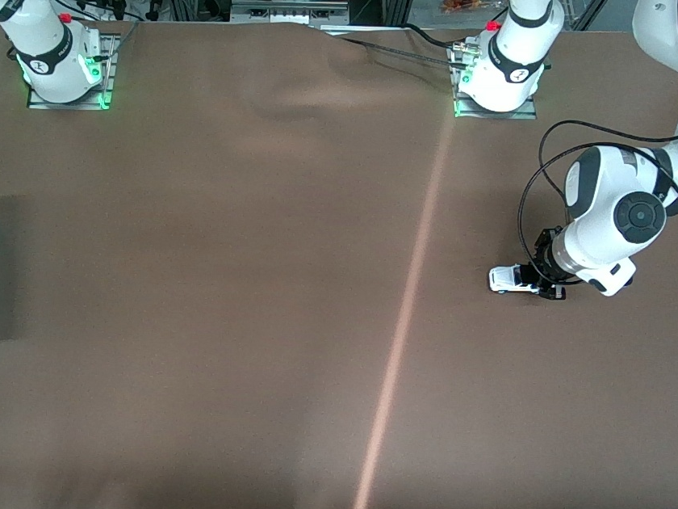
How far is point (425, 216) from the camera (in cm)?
115.9
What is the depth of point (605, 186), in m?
0.750
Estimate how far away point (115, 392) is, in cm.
103.6
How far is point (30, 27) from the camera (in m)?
1.058
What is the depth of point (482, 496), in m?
0.977
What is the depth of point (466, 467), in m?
0.992
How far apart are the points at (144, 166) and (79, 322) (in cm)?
38.2
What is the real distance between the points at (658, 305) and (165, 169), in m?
1.097
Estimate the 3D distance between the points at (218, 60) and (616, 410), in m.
1.157
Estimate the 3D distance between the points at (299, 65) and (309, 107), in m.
0.116
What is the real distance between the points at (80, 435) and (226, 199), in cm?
57.3
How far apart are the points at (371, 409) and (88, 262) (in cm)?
66.3
